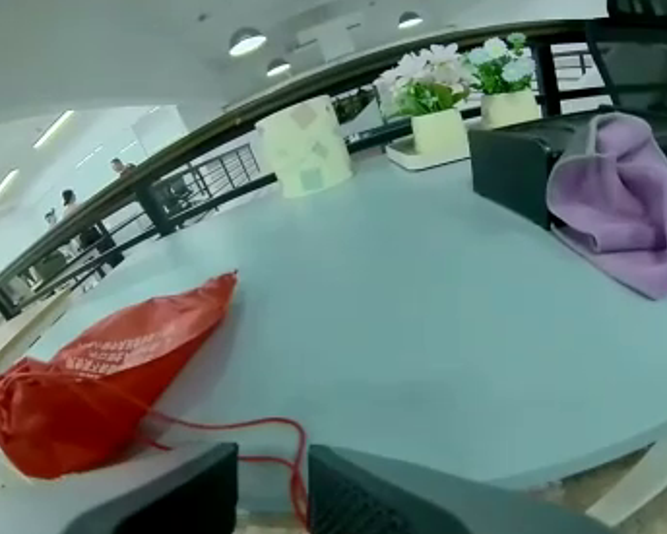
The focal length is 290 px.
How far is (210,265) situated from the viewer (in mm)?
456

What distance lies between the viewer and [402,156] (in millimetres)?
582

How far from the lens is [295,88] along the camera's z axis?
779mm

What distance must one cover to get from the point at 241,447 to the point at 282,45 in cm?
666.2

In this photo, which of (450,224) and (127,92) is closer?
(450,224)

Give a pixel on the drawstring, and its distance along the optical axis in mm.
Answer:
(235, 428), 161 mm

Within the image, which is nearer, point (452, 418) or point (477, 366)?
point (452, 418)

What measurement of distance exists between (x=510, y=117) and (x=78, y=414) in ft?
2.407

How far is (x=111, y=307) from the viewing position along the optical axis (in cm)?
44.7

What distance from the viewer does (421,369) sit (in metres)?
0.171

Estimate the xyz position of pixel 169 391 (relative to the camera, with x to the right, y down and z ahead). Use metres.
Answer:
(-0.136, 0.104, 0.205)

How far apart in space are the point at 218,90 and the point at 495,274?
655.6 cm

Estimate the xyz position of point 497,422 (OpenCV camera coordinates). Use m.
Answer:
(0.085, 0.074, 0.129)

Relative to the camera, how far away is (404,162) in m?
0.568

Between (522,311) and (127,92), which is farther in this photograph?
(127,92)

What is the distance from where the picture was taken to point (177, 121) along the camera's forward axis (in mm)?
4335

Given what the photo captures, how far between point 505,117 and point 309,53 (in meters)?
6.292

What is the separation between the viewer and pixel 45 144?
3.506 metres
